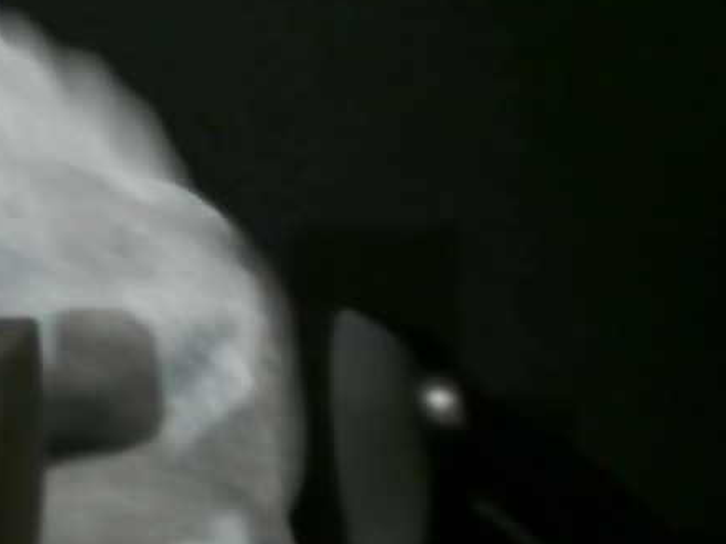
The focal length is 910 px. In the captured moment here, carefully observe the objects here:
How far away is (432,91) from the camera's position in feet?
0.801

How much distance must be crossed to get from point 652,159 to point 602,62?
0.092 ft

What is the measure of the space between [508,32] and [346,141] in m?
0.052

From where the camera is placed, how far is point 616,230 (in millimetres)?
246

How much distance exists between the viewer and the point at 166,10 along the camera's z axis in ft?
0.759

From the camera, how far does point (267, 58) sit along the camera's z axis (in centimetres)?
23.6

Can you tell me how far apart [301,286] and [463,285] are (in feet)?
0.132

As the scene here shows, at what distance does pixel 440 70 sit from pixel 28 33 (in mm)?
103

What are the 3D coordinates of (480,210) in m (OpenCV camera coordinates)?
(0.028, -0.014, 0.239)

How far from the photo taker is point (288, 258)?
22.4 centimetres

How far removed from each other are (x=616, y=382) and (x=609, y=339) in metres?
0.011

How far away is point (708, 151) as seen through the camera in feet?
0.840

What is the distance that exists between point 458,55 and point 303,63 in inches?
1.57

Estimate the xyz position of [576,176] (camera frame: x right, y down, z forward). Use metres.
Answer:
(0.051, -0.023, 0.247)

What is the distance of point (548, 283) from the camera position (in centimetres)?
23.9

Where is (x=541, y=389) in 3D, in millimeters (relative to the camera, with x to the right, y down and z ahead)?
(42, 29, 233)

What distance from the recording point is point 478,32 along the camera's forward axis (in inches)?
9.88

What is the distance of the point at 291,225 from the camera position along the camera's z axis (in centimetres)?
22.6
